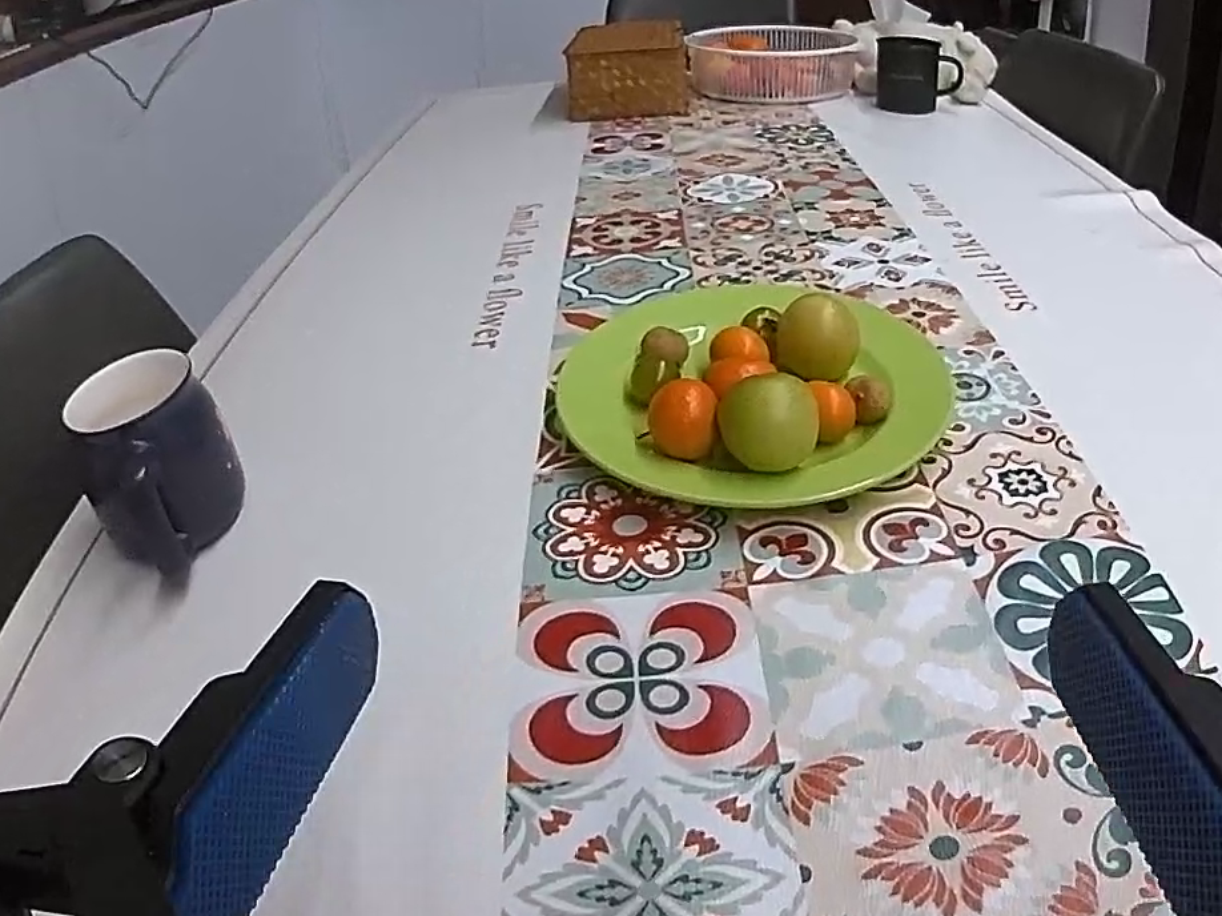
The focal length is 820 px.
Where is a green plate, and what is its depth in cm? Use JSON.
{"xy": [599, 421], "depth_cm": 42.7}
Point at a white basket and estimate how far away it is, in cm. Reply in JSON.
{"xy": [799, 67], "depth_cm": 105.5}
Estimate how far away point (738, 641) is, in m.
0.319
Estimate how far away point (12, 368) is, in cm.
40.4
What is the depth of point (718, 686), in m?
0.298
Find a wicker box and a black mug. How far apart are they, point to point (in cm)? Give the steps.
Wicker box: pixel (622, 67), depth ≈ 99.5 cm
Black mug: pixel (163, 463), depth ≈ 32.5 cm
Difference in the image plane ≈ 44.5 cm
Depth difference = 99.5 − 32.5 = 67.0 cm
Total distance = √(difference in the image plane² + depth difference²) = √(44.5² + 67.0²) = 80.4 cm
